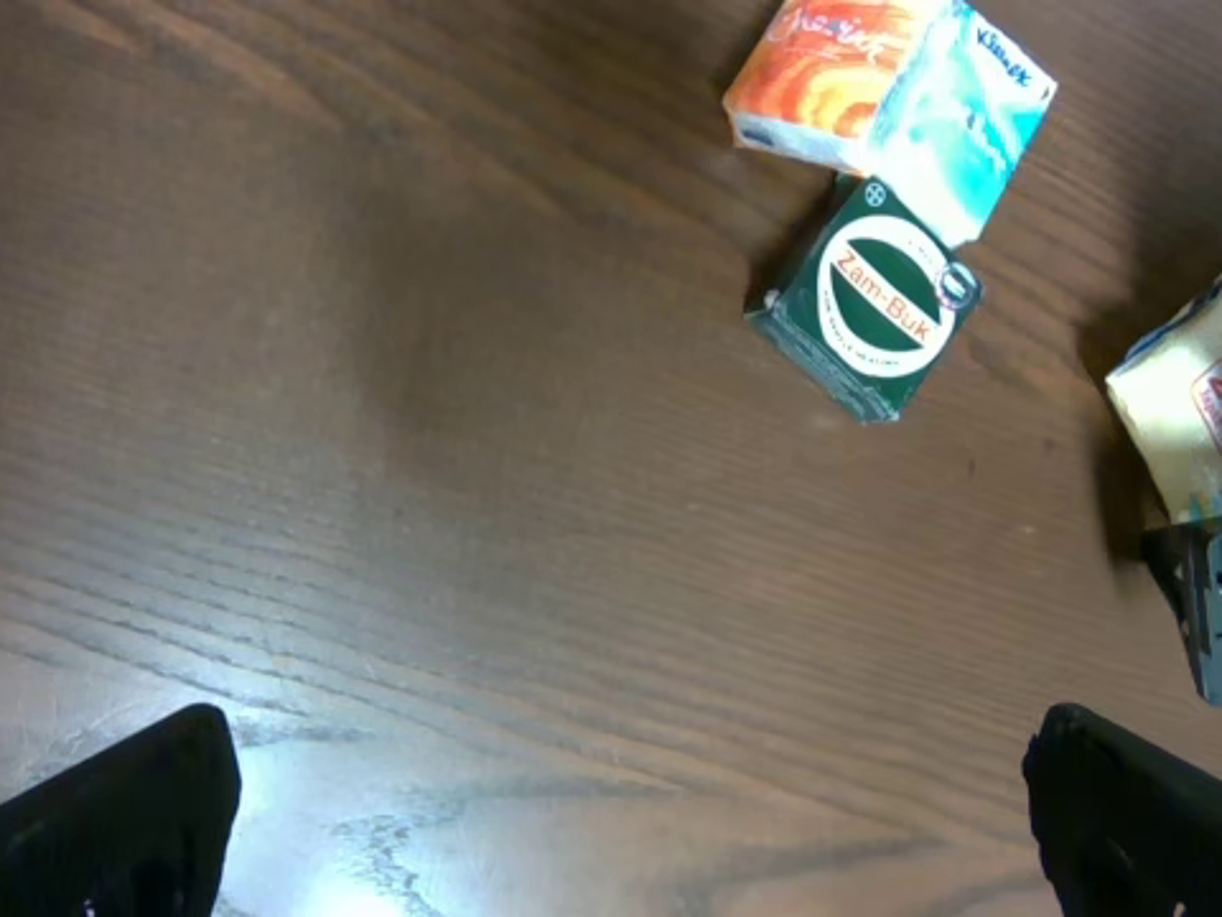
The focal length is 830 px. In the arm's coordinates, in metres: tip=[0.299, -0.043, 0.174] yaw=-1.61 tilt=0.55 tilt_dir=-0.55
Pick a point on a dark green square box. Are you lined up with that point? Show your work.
Dark green square box: at (864, 314)
Spot straight below the gripper: (456, 572)
Error right in the picture ≈ 0.134 m
Error up in the picture ≈ 0.088 m
Picture right, in the arm's axes = (cos(yaw), sin(yaw)) = (cos(-1.61), sin(-1.61)) = (-0.039, -0.999)
Picture up, in the arm's axes = (-sin(yaw), cos(yaw)) = (0.999, -0.039)
Move = error right × picture right + error up × picture up = 0.134 × (-0.039, -0.999) + 0.088 × (0.999, -0.039) = (0.083, -0.137) m
New position = tip + move = (0.299, -0.043) + (0.083, -0.137) = (0.382, -0.180) m
Distance to move = √(0.083² + (-0.137)²) = 0.160 m
Lined up (within 0.02 m)? 0.160 ≥ 0.02, so no
